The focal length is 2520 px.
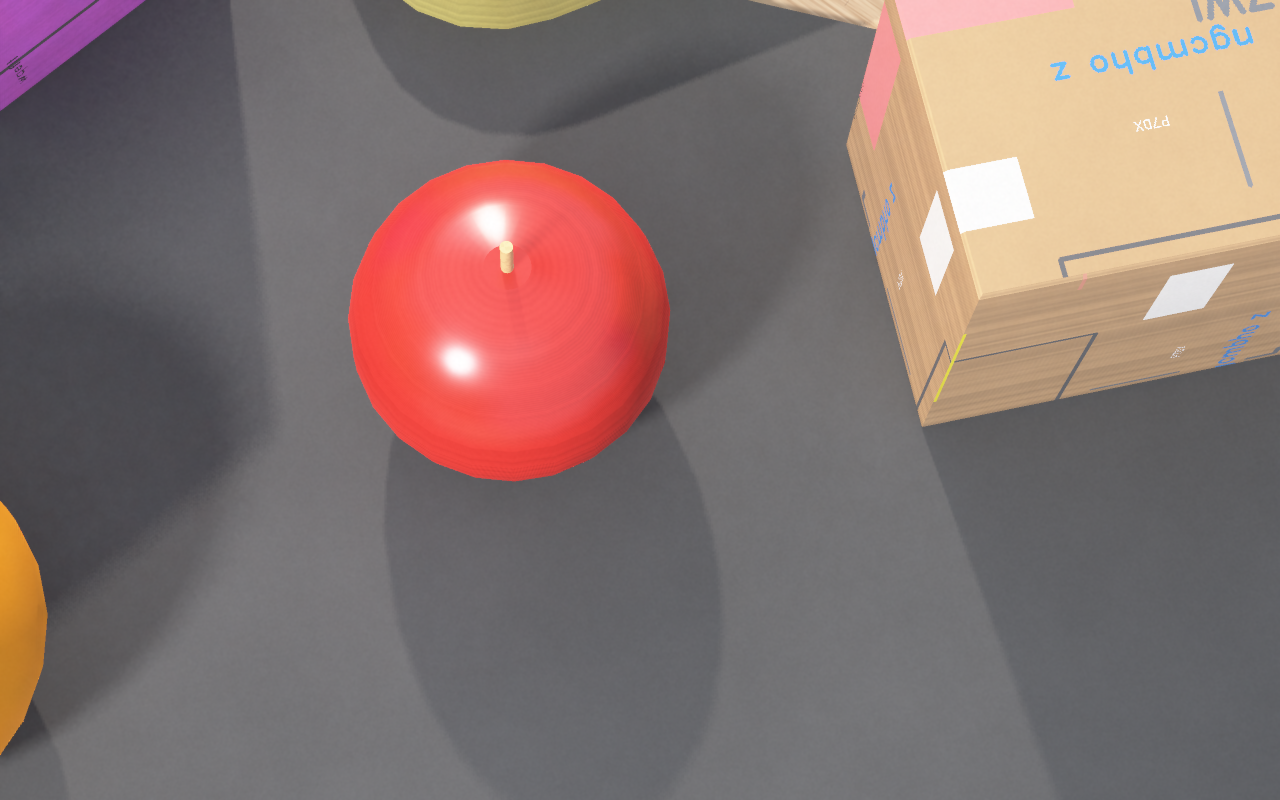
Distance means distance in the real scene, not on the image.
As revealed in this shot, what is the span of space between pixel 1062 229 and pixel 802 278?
0.294ft

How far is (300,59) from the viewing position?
1.827 feet

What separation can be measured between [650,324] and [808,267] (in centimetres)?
6.4

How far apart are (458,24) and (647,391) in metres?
0.11

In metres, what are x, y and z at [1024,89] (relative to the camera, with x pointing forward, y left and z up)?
(0.475, -0.072, 0.058)

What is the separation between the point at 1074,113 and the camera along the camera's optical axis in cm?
47.3

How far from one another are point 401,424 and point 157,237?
0.09 m

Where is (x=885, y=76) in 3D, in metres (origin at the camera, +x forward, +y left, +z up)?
(0.502, -0.049, 0.064)

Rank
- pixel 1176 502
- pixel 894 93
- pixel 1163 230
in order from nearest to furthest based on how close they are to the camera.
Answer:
pixel 1163 230 < pixel 894 93 < pixel 1176 502

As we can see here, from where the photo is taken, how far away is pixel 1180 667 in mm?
520

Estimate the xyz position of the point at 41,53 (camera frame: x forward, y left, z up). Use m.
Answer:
(0.544, 0.129, 0.075)

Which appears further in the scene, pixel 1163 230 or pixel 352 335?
pixel 352 335

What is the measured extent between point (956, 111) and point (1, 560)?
7.73 inches

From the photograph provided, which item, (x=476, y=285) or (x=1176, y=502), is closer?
(x=476, y=285)

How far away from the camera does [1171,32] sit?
479mm

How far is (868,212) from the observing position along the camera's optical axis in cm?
54.4

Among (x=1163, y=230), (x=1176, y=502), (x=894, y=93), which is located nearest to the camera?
(x=1163, y=230)

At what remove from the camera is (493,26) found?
0.56 meters

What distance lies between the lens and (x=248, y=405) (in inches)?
20.92

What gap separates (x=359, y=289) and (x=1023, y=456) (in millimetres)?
145

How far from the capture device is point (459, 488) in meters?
0.53

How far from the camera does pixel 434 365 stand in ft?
1.58

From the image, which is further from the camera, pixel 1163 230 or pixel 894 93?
pixel 894 93
